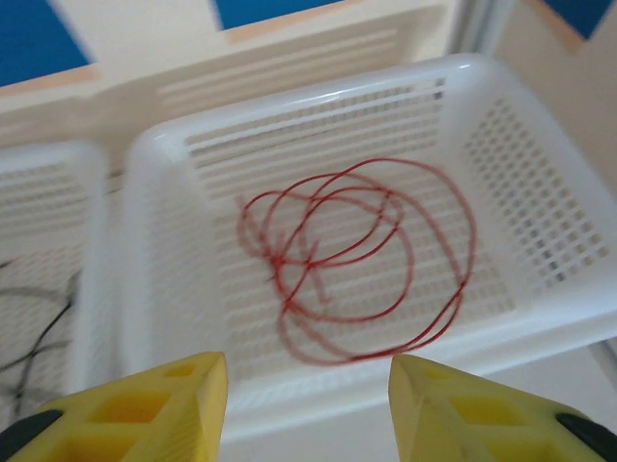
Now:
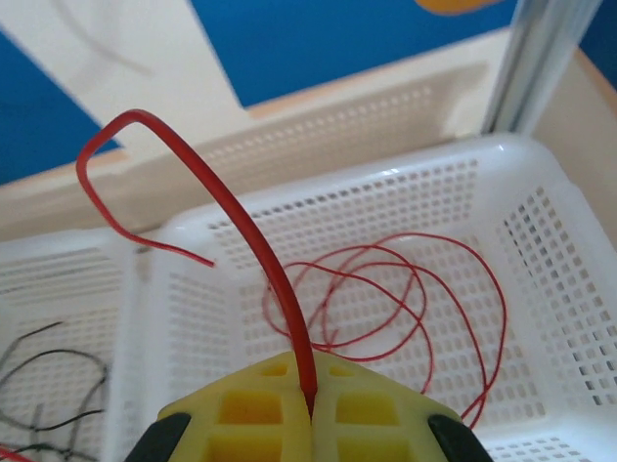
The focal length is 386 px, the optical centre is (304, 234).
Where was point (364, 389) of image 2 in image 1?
on the gripper
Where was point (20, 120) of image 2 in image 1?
out of view
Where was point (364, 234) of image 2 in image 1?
[336, 160]
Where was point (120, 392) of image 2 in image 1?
[92, 287]
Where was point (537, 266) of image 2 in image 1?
[501, 177]
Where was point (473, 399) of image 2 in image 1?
[448, 300]
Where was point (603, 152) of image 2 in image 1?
[548, 76]
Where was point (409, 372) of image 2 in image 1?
[388, 282]
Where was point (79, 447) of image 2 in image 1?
[33, 387]
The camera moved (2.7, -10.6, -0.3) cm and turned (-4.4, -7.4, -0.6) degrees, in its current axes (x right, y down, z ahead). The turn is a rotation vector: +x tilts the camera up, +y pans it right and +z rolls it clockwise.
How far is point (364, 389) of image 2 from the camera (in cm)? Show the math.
Same point in image 1: it moves with the camera, so can't triangulate
Estimated depth ~ 7.2 cm
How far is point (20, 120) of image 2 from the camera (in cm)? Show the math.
Same point in image 1: out of view, so can't triangulate
Estimated depth ~ 32.2 cm
